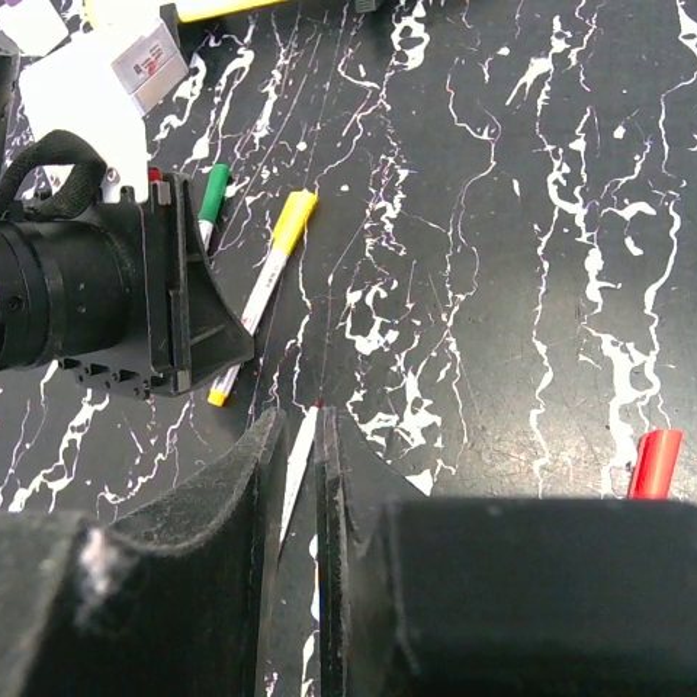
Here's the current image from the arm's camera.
<question>What's the left-right separation from the fingertips to the red pen in centimetres?</question>
<answer>right by 15.0</answer>
<question>Determine if the end effector, advanced 8.2 cm along its pointing direction, would still be short of the red pen. Answer yes or no.</question>
<answer>No</answer>
